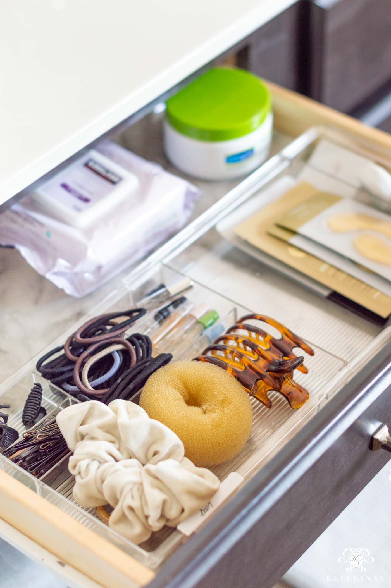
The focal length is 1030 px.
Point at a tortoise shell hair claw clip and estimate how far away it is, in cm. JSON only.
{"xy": [259, 374], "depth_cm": 79.9}
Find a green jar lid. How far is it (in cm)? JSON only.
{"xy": [220, 105], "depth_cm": 102.9}
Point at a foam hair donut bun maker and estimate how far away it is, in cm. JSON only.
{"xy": [200, 409], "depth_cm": 76.4}
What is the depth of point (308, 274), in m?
0.925
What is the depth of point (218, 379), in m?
0.781
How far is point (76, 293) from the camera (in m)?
0.921
